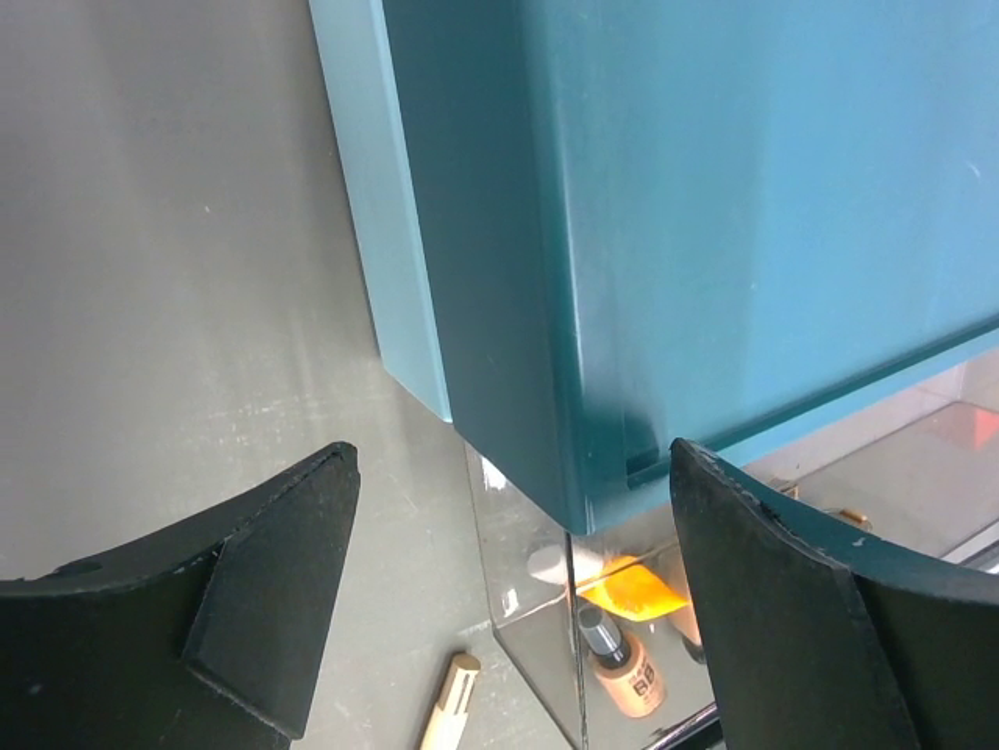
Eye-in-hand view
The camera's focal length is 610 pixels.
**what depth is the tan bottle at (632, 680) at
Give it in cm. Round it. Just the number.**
38

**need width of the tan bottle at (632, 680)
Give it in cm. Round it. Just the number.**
3

